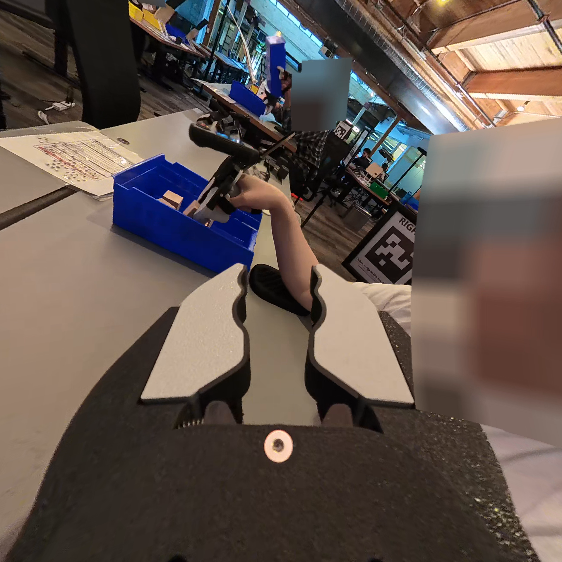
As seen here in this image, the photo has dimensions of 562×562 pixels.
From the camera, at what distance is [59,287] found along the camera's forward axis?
334 mm

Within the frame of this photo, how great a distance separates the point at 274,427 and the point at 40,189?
612mm

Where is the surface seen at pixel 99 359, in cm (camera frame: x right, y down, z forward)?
(-23.2, 10.0, 30.1)

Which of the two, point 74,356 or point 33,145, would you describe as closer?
point 74,356

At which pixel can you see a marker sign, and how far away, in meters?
(386,252), 0.875 meters

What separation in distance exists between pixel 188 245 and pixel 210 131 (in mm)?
210

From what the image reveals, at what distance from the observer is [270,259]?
0.714 metres

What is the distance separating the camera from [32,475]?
213mm

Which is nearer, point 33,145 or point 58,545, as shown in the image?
point 58,545

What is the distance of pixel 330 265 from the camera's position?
9.158ft

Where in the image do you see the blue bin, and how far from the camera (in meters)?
(182, 231), 0.462 meters

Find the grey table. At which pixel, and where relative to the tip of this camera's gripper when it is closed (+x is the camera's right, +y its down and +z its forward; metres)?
(76, 304), offset (-0.286, 0.041, 0.186)

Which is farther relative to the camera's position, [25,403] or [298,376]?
[298,376]

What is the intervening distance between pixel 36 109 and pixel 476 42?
17.783ft

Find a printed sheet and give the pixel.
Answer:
(79, 161)

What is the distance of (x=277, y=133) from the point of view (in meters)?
1.830

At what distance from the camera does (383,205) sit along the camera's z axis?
4.519 m

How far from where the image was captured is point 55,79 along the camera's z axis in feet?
7.373

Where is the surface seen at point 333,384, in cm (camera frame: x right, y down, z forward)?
(1.5, 2.9, 6.7)

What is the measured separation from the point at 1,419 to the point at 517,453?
0.536 meters

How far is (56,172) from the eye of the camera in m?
0.477
